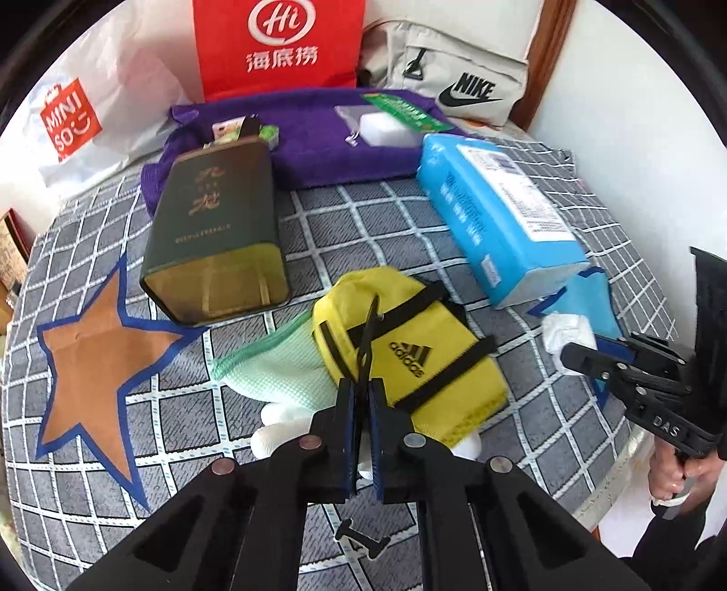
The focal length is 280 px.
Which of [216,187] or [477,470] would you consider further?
[216,187]

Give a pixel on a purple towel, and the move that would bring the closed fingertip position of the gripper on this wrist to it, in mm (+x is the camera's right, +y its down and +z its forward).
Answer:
(327, 141), offset (-35, -233, 140)

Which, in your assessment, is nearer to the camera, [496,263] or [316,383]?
[316,383]

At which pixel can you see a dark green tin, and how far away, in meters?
(213,237), 0.118 meters

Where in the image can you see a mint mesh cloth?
(277,363)

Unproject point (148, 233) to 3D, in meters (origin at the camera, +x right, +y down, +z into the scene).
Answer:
(-0.187, -0.073, 0.188)

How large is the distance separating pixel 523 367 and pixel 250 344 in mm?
179

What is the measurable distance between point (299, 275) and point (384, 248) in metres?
0.07

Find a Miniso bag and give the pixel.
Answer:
(68,118)

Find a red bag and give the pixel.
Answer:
[277, 46]

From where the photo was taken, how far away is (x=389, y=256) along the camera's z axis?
0.666ft

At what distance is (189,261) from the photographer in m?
0.11

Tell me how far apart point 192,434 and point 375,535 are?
11.5 centimetres

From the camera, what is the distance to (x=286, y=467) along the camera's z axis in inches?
2.55

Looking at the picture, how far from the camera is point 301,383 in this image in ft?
0.41

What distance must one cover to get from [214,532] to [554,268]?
0.699 ft

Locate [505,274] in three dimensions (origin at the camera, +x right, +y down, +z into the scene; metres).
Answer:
(0.098, -0.028, 0.167)

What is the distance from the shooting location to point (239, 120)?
0.28m

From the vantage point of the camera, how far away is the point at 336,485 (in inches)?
2.50

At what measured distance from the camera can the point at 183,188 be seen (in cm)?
13.5

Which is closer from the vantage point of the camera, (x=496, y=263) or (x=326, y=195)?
(x=496, y=263)

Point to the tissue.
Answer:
(566, 331)

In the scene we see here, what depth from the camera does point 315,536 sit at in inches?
4.42
